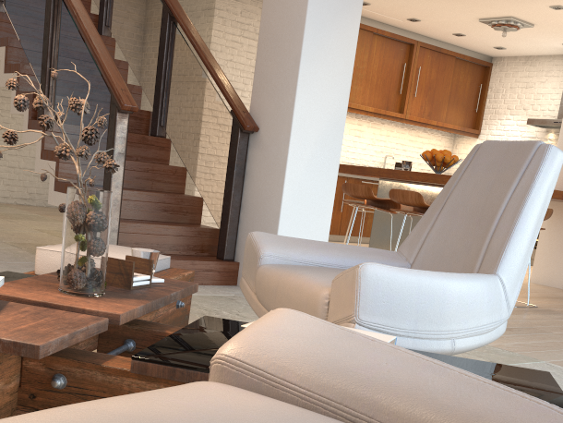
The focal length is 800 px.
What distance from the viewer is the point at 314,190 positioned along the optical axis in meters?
5.28

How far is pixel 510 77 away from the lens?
12.2 metres

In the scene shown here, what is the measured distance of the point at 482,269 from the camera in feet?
9.63

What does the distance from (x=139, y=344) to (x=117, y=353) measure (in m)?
0.12

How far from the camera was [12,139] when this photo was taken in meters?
2.18

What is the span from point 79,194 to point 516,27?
8686mm

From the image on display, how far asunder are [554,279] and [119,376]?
7.26 m

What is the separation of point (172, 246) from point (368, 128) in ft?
22.0

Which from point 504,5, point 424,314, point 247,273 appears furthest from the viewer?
point 504,5

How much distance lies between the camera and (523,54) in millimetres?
11907

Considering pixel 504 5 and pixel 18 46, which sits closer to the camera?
pixel 18 46

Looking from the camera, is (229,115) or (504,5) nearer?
(229,115)

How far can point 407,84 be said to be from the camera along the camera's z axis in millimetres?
11358

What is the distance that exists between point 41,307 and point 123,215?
3531 mm

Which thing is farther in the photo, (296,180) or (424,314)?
(296,180)

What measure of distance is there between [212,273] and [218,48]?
5.13m

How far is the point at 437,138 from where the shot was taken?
41.2ft

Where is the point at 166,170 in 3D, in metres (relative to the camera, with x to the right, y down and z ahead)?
(-0.82, -0.29, 5.84)

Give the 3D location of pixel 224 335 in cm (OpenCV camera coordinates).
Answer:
(-14, 31, 203)

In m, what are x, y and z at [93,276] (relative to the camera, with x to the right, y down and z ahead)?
(-0.49, 0.17, 2.07)

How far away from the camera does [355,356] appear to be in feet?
4.04

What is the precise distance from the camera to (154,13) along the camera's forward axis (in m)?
6.31

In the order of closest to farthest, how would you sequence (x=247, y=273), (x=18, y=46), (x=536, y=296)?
(x=247, y=273) < (x=18, y=46) < (x=536, y=296)
